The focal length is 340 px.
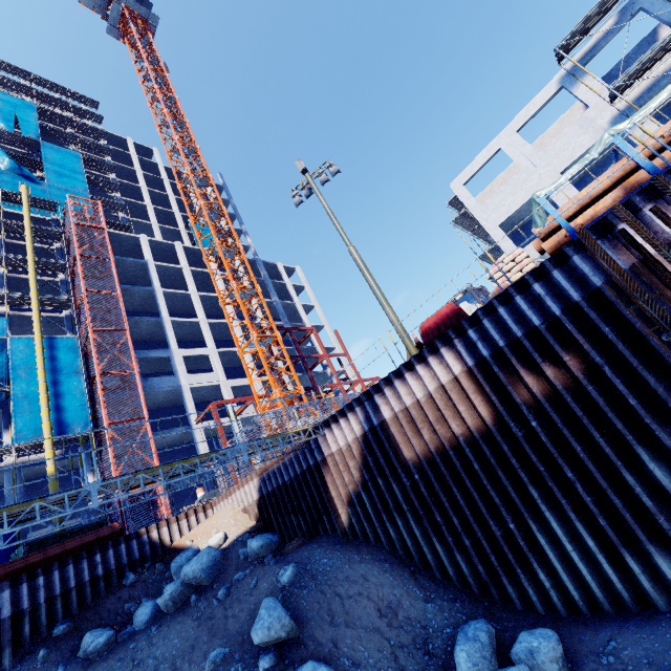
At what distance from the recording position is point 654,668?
19.3 feet

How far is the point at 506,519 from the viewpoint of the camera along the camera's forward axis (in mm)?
8914

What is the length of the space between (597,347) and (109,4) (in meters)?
77.3

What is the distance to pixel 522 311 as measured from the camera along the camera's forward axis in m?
8.73

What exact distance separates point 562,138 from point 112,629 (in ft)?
104

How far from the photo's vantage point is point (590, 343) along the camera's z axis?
305 inches

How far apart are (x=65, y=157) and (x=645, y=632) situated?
60.0 meters

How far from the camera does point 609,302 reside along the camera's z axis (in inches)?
297

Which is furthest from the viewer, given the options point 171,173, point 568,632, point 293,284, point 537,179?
point 171,173

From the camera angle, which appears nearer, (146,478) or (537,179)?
(146,478)

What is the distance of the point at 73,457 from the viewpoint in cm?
2350

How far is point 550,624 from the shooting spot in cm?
798

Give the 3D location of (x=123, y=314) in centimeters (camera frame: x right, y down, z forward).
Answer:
(-1825, -185, 2884)

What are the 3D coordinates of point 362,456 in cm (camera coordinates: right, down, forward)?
(98, 445, 1233)

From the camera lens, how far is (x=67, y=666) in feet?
39.1

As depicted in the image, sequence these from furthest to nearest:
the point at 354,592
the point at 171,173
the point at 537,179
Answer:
the point at 171,173
the point at 537,179
the point at 354,592

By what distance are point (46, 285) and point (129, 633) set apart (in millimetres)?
29673

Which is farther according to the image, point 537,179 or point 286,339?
point 286,339

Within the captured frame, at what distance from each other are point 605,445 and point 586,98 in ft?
66.3

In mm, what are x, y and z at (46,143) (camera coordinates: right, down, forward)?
(-35567, -23690, 41312)

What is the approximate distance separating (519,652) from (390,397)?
6.57 m

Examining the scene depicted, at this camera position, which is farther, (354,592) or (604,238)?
(354,592)

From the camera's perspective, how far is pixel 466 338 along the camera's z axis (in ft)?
32.2
